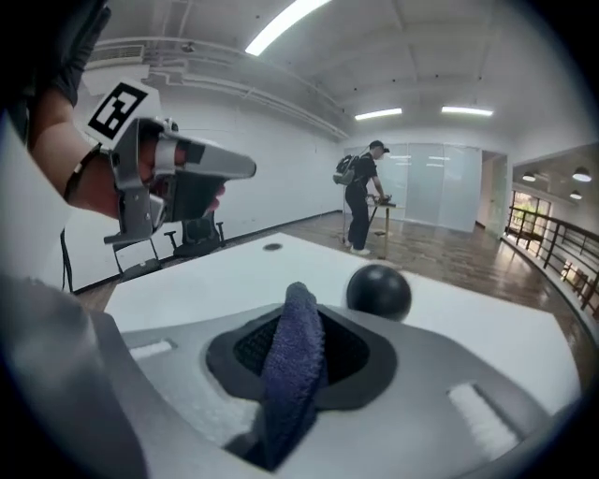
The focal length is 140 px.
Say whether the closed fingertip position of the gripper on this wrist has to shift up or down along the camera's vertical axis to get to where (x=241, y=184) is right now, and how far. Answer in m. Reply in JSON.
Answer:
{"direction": "up", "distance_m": 1.045}

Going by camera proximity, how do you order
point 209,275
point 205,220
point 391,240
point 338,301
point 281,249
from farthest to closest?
point 391,240 → point 205,220 → point 281,249 → point 209,275 → point 338,301

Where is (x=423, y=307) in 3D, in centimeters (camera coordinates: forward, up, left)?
(18.7, -12.1, -20.6)

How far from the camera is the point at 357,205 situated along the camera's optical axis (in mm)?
1704

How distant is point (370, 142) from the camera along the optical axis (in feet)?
11.820

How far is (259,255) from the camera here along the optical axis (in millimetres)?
399

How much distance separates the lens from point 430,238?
90.50 inches

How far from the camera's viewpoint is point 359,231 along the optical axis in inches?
72.47

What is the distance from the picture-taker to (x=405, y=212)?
3.552 meters

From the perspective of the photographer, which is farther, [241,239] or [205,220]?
[241,239]

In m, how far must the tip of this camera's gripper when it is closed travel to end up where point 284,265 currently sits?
0.246

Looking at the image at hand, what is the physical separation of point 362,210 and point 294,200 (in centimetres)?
211.3

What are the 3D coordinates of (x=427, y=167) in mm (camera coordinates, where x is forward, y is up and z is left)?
(2819, 1854, -3254)

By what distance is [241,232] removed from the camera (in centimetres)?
264.4

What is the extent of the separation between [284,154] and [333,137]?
2.255 m

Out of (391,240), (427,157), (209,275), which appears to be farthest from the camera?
(427,157)

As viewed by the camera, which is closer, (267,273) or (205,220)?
(267,273)

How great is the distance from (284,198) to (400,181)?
3.257 m

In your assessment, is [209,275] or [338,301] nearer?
[338,301]

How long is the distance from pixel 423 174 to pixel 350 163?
3.099 m

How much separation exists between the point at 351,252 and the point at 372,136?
3871 millimetres

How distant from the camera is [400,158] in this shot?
3.218 meters

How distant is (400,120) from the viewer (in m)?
2.795

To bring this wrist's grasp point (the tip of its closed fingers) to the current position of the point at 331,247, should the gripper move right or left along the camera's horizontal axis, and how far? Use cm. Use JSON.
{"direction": "right", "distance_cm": 43.1}

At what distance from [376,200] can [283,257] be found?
1874mm

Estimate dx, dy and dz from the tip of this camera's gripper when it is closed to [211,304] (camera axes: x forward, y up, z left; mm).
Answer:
(112, -71, 165)

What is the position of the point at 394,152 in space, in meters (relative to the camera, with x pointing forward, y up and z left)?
(3.254, 2.437, -2.549)
